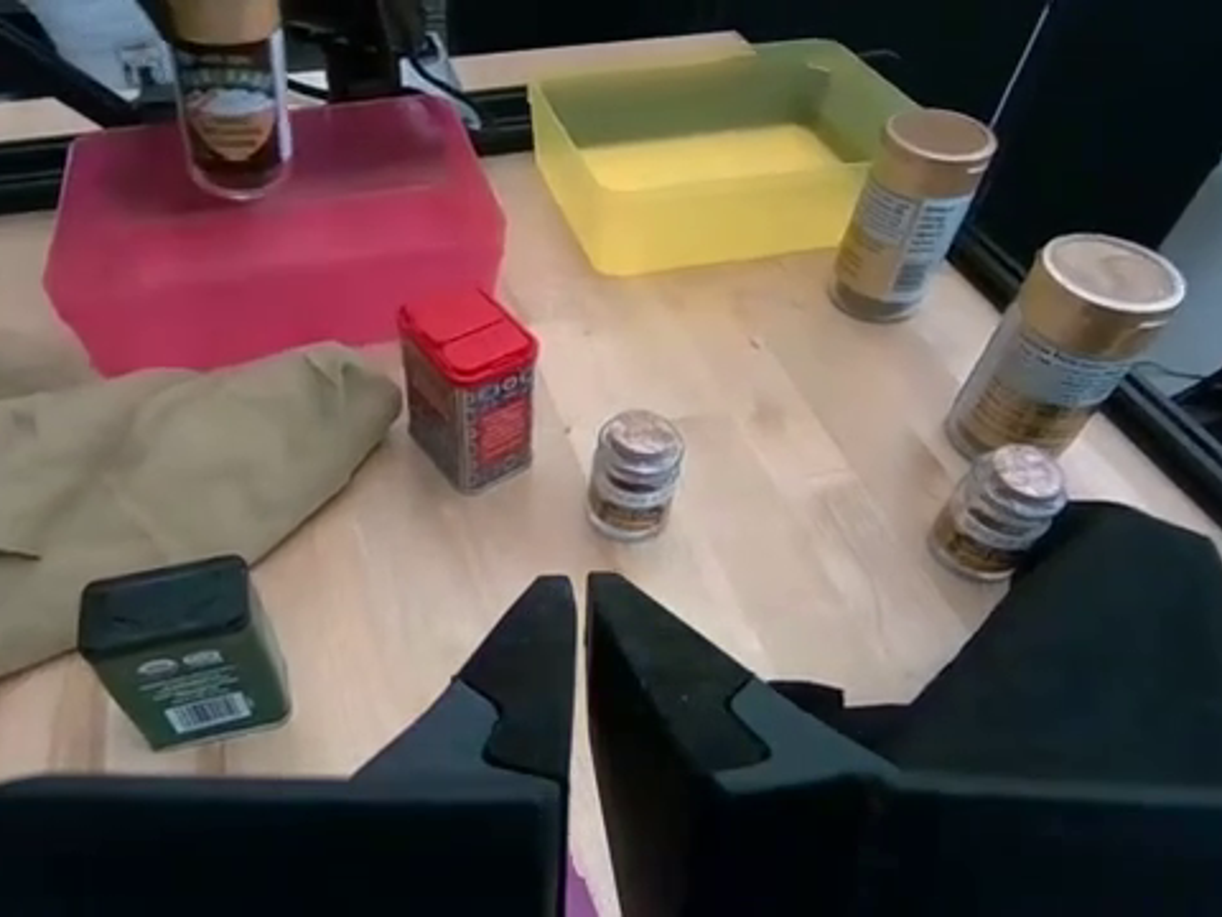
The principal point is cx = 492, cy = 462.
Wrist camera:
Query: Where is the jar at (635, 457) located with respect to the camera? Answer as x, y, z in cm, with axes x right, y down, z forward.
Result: (6.2, -0.2, 37.0)
